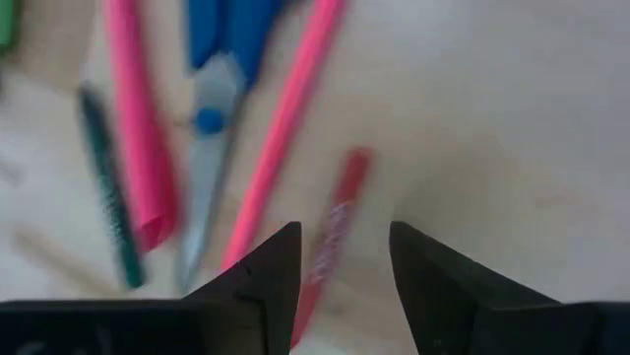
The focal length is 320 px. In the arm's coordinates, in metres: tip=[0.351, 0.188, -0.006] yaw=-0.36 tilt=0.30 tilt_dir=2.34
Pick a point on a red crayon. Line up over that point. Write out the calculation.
Red crayon: at (331, 242)
Spot straight below the gripper: (349, 228)
Gap right in the image ≈ -0.006 m
Gap up in the image ≈ -0.006 m
Image right, in the arm's axes = (cos(yaw), sin(yaw)) = (cos(-0.36), sin(-0.36)) = (0.936, -0.352)
Image up, in the arm's axes = (-sin(yaw), cos(yaw)) = (0.352, 0.936)
Move = gap right * image right + gap up * image up = -0.006 * (0.936, -0.352) + (-0.006) * (0.352, 0.936) = (-0.008, -0.004) m
Target = tip + move = (0.351, 0.188) + (-0.008, -0.004) = (0.343, 0.184) m
Length of the move = sqrt((-0.008)^2 + (-0.004)^2) = 0.009 m
Lined up before the move (within 0.02 m)? 0.009 < 0.02, so yes
